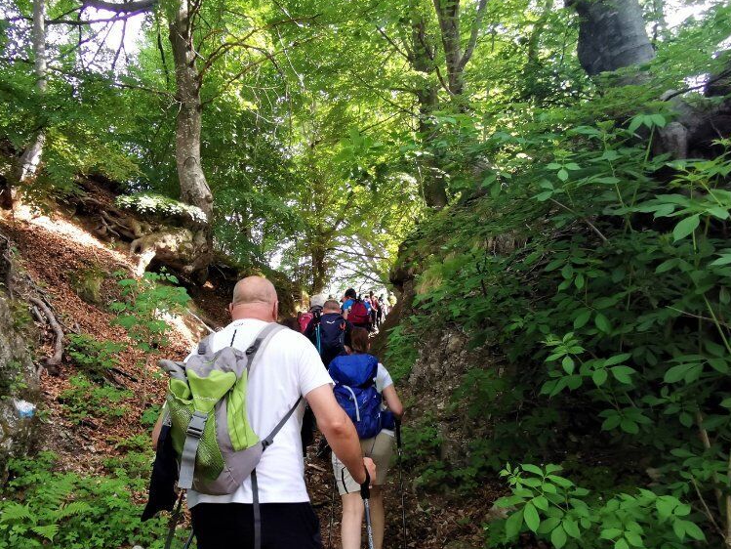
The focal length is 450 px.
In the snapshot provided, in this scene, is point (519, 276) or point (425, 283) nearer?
point (519, 276)

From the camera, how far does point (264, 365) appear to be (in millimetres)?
2068

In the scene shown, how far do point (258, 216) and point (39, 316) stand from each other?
26.4 feet

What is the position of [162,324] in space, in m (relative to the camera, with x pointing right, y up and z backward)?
(-3.16, -0.79, -6.52)

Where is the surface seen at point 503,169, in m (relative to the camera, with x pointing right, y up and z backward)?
(0.81, 0.62, -3.03)

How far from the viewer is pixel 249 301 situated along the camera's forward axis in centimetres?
239

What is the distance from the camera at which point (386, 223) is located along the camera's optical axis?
17424 millimetres

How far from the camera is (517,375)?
14.1ft

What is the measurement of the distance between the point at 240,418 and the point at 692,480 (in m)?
2.21

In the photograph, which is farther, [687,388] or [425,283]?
[425,283]

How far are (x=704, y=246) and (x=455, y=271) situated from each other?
351 centimetres

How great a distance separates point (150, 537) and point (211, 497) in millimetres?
2482

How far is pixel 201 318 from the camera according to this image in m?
11.1

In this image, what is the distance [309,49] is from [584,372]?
9.70 meters

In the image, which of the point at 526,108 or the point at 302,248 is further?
the point at 302,248

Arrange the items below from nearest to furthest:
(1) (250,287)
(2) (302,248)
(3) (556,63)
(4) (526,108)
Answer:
(1) (250,287)
(4) (526,108)
(3) (556,63)
(2) (302,248)

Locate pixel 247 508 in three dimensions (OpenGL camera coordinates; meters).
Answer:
(-0.52, -1.02, -1.82)

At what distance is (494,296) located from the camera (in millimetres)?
4158

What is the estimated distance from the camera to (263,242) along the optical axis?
14.0 meters

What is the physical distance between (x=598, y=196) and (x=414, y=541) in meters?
3.25

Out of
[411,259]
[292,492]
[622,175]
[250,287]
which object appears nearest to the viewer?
[292,492]

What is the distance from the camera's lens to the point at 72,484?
3.75 metres

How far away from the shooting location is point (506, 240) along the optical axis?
4.79 metres
